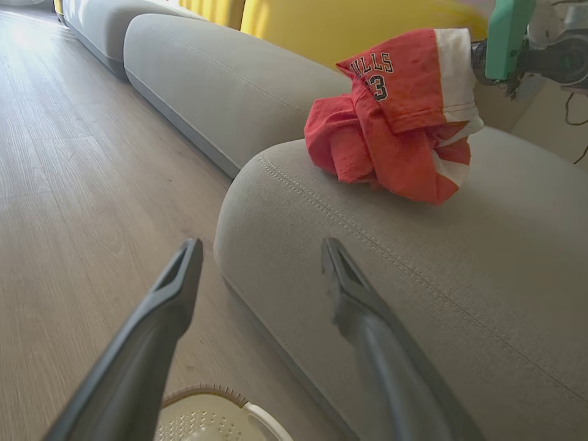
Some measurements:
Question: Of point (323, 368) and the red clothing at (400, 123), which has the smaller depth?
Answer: red clothing at (400, 123)

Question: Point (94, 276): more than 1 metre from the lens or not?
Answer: no

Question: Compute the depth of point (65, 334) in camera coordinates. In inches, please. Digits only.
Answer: 19.0

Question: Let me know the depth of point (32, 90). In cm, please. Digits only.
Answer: 116.8

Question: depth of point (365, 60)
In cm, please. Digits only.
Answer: 35.7

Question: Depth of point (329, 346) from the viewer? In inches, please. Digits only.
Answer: 15.4

